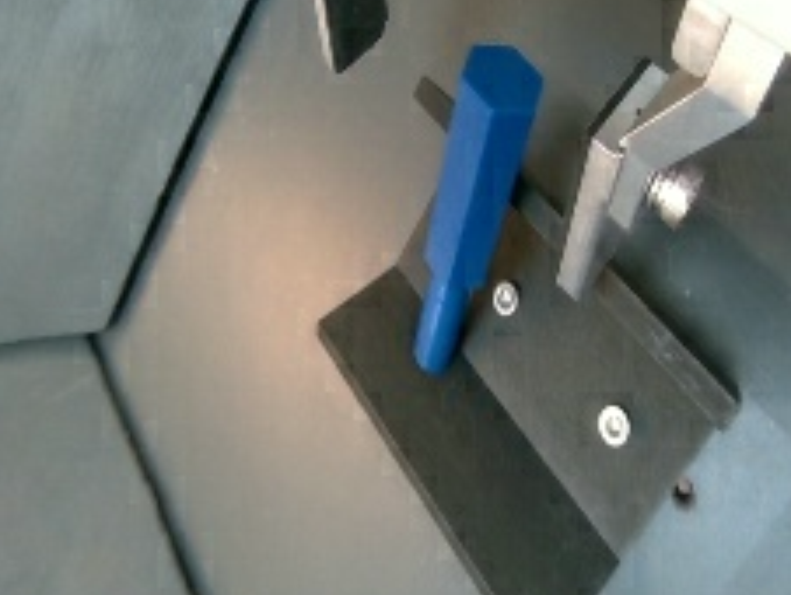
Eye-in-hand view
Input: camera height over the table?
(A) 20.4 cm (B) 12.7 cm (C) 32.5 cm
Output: A
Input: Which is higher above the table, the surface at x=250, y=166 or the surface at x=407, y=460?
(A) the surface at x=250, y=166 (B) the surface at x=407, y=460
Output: B
